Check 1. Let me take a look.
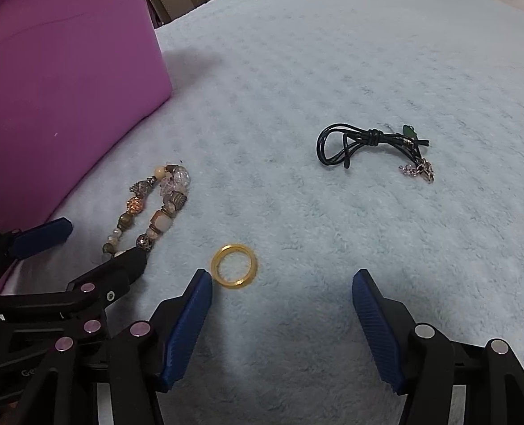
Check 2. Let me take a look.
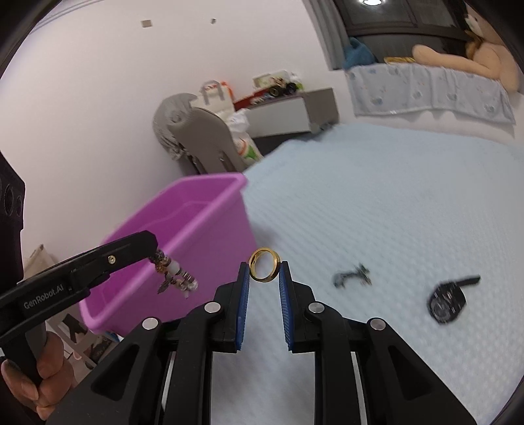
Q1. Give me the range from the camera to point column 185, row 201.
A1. Approximately 48.7 cm

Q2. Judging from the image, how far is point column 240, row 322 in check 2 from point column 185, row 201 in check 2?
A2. Approximately 46.2 cm

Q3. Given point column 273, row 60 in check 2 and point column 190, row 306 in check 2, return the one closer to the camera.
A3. Point column 190, row 306 in check 2

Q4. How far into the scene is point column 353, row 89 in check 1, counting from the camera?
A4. Approximately 18.9 cm

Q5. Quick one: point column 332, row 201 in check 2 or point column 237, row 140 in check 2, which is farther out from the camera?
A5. Point column 237, row 140 in check 2

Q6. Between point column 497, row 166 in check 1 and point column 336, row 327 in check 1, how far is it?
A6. Approximately 14.1 cm

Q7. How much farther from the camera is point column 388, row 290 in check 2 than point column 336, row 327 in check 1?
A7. 17.1 cm

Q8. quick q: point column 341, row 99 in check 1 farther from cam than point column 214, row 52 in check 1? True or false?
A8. False

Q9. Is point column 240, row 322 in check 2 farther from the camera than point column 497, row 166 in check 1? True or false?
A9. False

